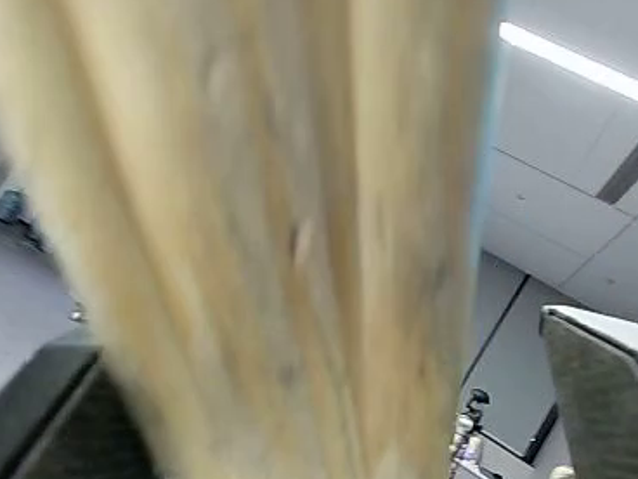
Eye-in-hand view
viewer distance to the spot at (x=205, y=89) - 4.9 cm
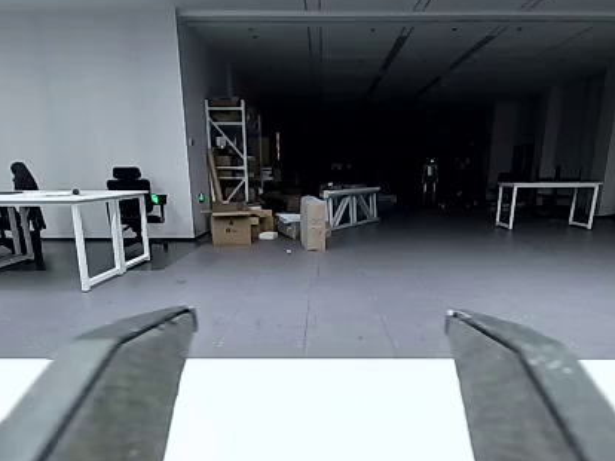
viewer distance to the spot at (x=138, y=360) - 7.3 cm
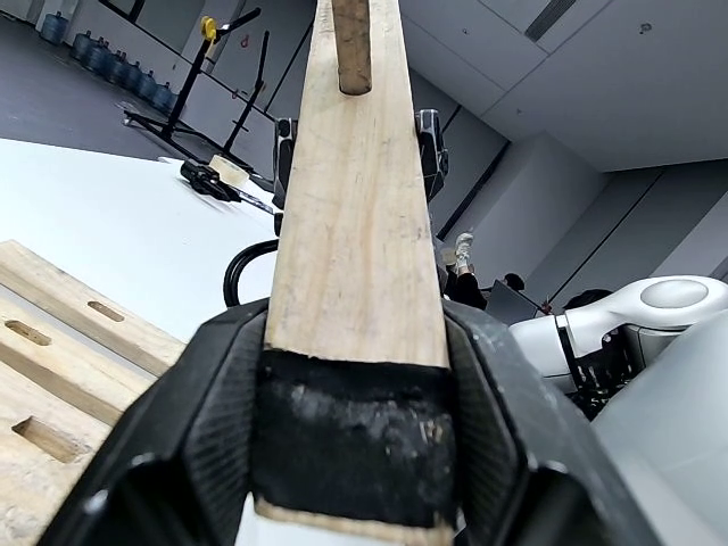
viewer distance to the spot at (x=644, y=292) - 28.5 cm
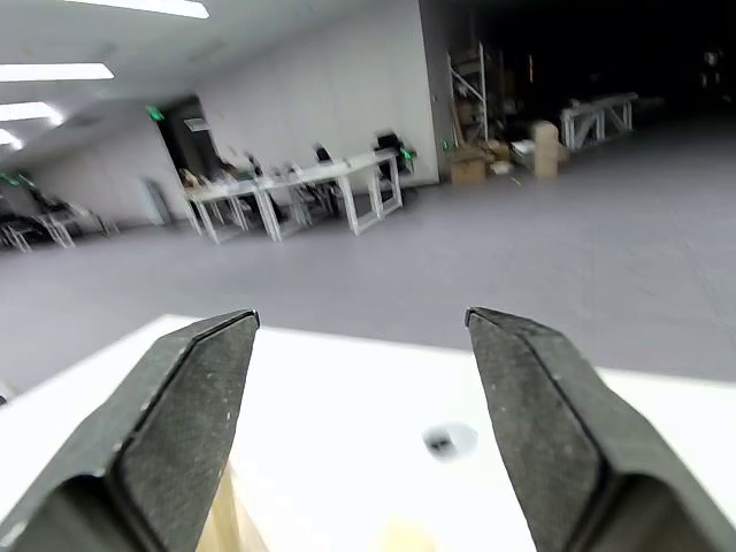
viewer distance to the spot at (x=174, y=491) - 6.1 cm
